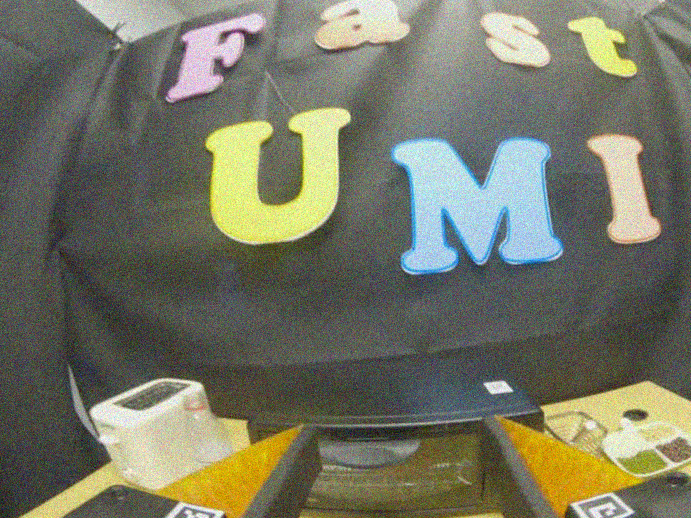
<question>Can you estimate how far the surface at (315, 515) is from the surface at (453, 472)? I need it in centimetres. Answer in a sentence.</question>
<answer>The surface at (453, 472) and the surface at (315, 515) are 21.3 centimetres apart.</answer>
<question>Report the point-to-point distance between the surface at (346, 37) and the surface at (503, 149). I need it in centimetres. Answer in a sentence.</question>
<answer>The estimated distance from the surface at (503, 149) to the surface at (346, 37) is 55.0 centimetres.</answer>
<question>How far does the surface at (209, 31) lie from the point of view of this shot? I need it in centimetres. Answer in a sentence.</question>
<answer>Seen from the camera, the surface at (209, 31) lies at a depth of 86.1 centimetres.</answer>
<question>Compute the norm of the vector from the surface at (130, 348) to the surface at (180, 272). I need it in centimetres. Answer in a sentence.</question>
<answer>The Euclidean distance from the surface at (130, 348) to the surface at (180, 272) measures 29.2 centimetres.</answer>
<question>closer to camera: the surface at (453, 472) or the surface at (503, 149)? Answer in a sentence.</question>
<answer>Looking at the surface at (453, 472) and the surface at (503, 149), the camera sits closer to the surface at (453, 472).</answer>
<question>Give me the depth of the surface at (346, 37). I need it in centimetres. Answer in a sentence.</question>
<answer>From the lens, the surface at (346, 37) is about 79.5 centimetres away.</answer>
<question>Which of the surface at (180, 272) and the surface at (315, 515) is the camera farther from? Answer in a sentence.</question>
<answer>Of the surface at (180, 272) and the surface at (315, 515), the more remote from the camera is the surface at (180, 272).</answer>
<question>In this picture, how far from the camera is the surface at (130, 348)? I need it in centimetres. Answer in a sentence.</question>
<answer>The distance from the camera to the surface at (130, 348) is 79.1 centimetres.</answer>
